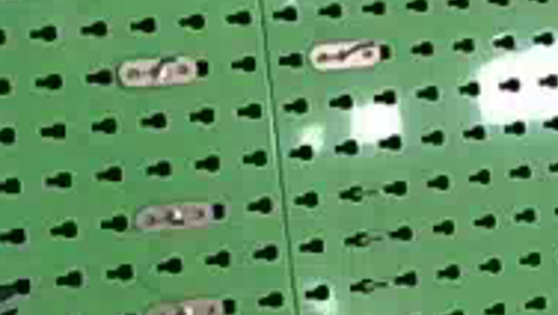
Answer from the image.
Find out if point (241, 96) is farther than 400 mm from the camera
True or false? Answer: True.
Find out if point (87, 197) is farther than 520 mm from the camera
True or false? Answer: True.
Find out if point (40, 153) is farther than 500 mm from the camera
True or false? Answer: True.
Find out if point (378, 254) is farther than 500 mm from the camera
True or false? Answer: True.
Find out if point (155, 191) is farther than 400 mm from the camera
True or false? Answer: True.
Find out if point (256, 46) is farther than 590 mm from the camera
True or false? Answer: True.
